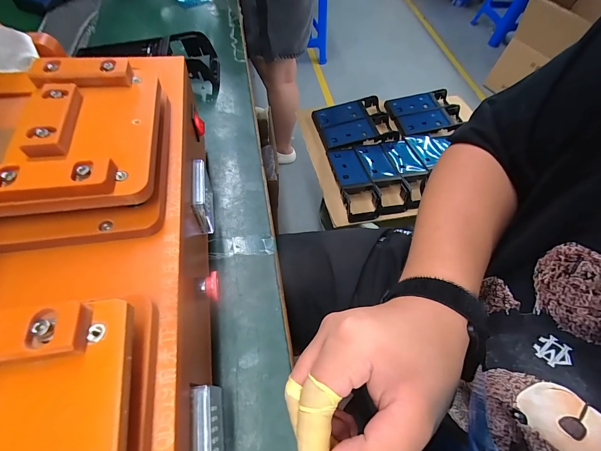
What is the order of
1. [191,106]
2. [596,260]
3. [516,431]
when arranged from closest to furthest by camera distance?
[596,260]
[516,431]
[191,106]

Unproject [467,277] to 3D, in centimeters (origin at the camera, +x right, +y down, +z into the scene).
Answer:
(12.4, 3.9, 21.5)

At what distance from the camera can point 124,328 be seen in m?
0.128

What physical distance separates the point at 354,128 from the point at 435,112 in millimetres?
249

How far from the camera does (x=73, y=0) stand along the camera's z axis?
0.556 meters

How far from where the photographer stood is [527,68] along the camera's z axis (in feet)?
5.370

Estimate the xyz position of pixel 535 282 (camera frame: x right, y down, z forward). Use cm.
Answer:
(18.3, 4.4, 22.6)

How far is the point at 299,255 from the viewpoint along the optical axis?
452 mm

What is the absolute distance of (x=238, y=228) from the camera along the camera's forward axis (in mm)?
327

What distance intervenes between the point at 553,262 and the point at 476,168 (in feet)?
0.351

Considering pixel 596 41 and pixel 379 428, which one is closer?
pixel 379 428

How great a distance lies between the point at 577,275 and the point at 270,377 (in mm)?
242

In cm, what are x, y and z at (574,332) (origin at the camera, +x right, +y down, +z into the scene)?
(19.4, 7.6, 20.4)

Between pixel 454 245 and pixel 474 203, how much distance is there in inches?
2.09

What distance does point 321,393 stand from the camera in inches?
5.98

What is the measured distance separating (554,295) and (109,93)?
352 millimetres

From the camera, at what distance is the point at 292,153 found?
1.251m

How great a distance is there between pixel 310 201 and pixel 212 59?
80.8cm

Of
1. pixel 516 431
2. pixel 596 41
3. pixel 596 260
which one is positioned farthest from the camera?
pixel 516 431

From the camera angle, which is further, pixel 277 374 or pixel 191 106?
pixel 191 106

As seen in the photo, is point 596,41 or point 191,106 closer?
point 596,41

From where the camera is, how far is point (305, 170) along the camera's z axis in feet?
4.152

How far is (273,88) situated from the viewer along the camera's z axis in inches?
37.61
